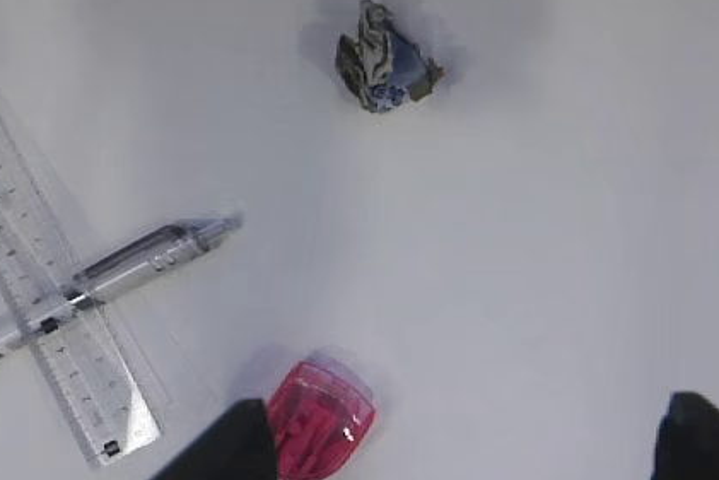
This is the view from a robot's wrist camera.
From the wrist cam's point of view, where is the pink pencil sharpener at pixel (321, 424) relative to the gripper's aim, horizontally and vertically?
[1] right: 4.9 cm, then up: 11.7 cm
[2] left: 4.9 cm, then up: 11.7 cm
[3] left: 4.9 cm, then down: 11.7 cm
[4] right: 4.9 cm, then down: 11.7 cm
3

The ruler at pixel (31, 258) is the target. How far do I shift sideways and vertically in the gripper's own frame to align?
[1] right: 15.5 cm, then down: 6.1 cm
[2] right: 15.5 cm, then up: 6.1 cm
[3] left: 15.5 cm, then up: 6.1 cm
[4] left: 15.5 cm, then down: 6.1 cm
4

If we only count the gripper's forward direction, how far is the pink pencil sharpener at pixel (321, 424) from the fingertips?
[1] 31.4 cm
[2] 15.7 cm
2

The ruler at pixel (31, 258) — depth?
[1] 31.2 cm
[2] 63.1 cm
1

